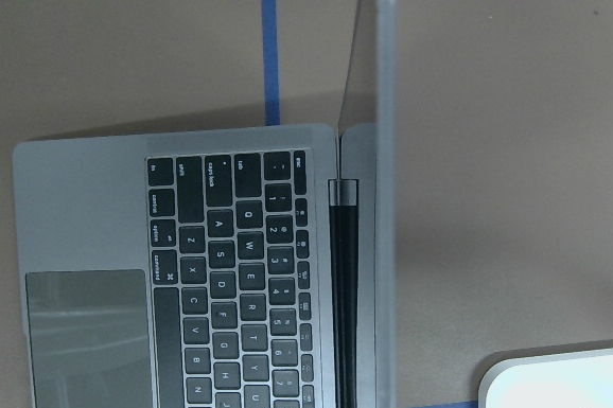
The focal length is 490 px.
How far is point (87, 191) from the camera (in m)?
0.324
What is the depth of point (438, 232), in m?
0.373
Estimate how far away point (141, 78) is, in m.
0.327
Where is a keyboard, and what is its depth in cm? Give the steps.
Position in the image: (231, 222)
Opposite edges: (155, 334), (316, 328)
Size in pixels = √((316 − 155)² + (334 − 328)²) = 161 px
Physical size ≈ 10.9 cm
Depth = focal length × physical size ÷ size in pixels = 490 × 10.9 ÷ 161 = 33.2 cm
